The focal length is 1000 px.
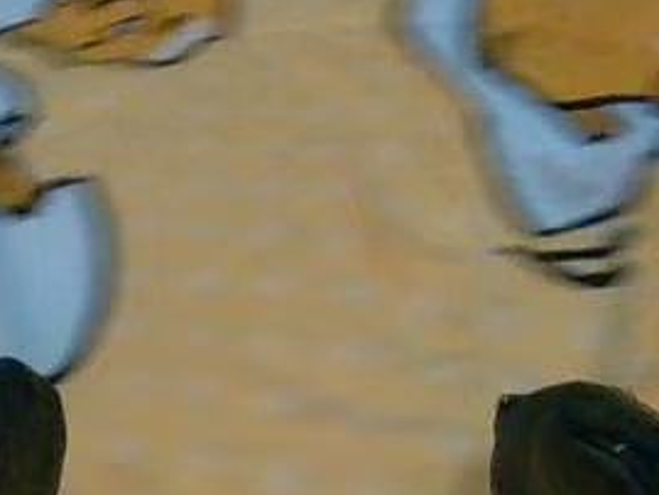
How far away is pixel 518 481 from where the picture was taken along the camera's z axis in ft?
0.34

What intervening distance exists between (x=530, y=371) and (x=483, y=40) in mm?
179

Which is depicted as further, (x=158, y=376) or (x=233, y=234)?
(x=233, y=234)

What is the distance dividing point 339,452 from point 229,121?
0.17 metres

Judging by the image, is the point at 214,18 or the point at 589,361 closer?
the point at 589,361

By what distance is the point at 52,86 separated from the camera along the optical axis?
453mm

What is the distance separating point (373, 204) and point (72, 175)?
12.4 centimetres

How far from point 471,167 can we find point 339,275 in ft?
0.23

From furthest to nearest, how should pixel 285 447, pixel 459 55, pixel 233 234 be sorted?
pixel 459 55 > pixel 233 234 > pixel 285 447

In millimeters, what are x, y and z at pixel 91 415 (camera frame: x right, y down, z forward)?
(-73, 52, 301)

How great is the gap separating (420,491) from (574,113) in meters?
0.18

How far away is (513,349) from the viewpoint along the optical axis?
314mm

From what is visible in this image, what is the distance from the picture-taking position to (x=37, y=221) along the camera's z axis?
14.87 inches

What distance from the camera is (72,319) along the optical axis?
335 mm

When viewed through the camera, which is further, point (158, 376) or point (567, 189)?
point (567, 189)

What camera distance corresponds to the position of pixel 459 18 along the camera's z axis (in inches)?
18.04

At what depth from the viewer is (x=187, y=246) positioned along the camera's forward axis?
35.9 centimetres

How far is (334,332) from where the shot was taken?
320 mm

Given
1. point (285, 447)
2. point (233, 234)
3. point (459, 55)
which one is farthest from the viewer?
point (459, 55)

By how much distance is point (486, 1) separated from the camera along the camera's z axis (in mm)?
468

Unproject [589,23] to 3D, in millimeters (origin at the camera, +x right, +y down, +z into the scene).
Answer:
(108, -93, 450)

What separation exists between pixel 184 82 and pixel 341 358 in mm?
184

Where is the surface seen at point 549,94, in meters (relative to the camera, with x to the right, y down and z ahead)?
(0.083, -0.058, 0.406)
